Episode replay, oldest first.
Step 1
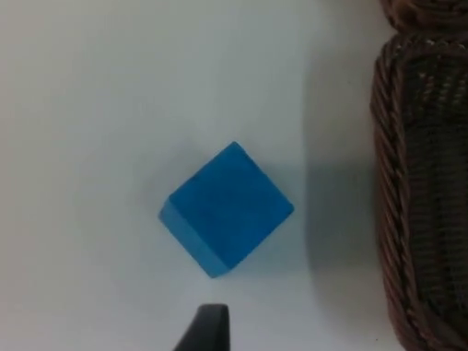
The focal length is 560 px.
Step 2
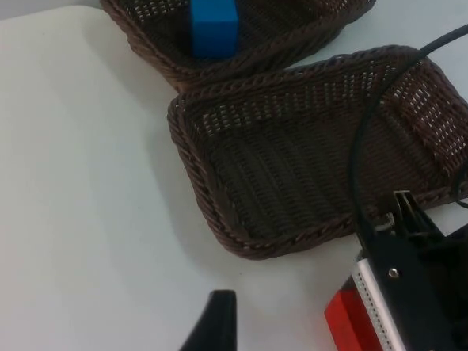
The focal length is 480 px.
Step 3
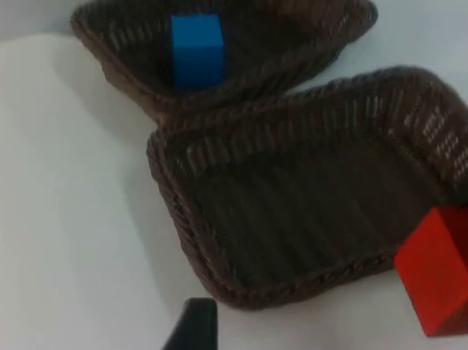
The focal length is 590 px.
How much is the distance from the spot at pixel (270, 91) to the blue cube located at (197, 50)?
roughly 8.5 cm

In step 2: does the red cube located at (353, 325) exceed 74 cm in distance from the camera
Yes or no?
no

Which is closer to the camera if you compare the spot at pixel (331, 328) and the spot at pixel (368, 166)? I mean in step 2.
Looks like the spot at pixel (331, 328).

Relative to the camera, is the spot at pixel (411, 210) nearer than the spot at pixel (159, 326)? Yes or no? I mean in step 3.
no

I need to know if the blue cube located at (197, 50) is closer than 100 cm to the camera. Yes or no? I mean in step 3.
yes

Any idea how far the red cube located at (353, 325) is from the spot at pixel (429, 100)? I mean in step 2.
The distance is about 27.5 cm.

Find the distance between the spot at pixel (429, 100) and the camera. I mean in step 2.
Estimated at 52.4 cm.

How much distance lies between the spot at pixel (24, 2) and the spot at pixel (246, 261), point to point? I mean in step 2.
Best guess: 43.5 cm.

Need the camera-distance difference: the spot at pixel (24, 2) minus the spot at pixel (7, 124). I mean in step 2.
It's 9.5 cm farther away.

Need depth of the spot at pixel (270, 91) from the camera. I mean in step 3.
60.2 cm or so.

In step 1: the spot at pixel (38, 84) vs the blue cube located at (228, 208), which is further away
The spot at pixel (38, 84) is further.

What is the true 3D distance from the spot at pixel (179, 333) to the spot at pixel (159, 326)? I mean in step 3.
About 37.7 cm apart.

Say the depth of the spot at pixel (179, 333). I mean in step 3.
It's about 9.7 cm away.

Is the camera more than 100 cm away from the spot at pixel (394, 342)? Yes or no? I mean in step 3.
no

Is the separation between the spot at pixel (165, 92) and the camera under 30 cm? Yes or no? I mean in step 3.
no

